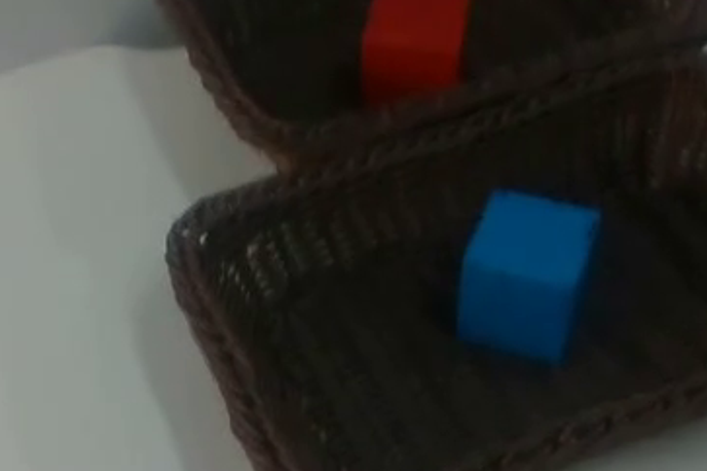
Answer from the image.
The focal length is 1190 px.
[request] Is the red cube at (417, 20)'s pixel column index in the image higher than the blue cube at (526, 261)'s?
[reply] No.
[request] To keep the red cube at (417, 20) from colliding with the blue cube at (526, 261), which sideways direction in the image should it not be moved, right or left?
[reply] Right.
